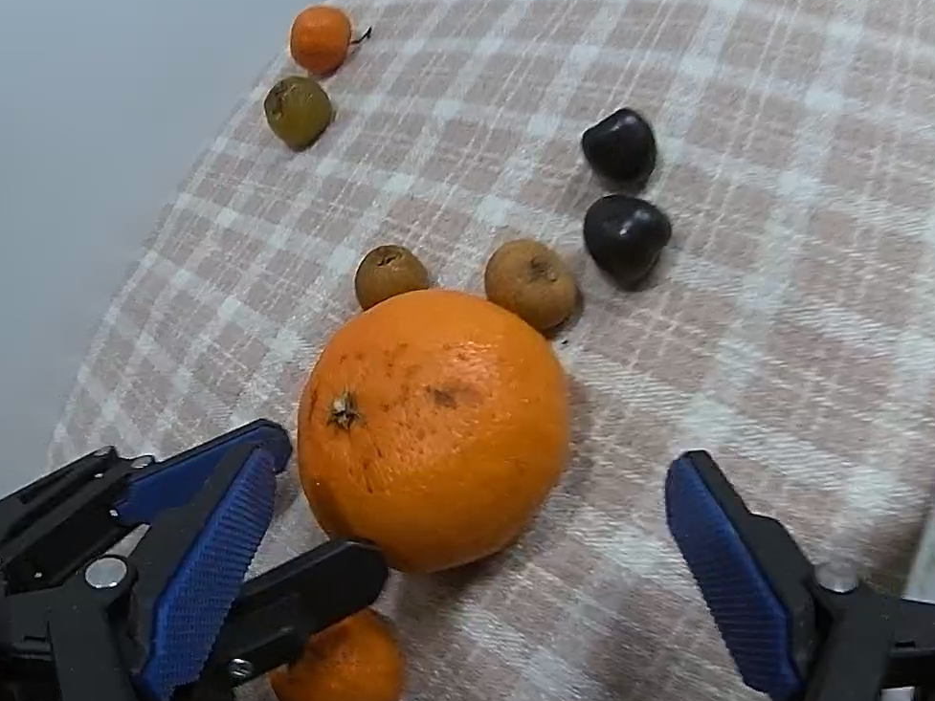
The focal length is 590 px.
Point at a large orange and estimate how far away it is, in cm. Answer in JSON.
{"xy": [434, 409], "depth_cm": 12.2}
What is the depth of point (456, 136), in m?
0.23
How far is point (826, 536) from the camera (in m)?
0.12
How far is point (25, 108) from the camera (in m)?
0.24
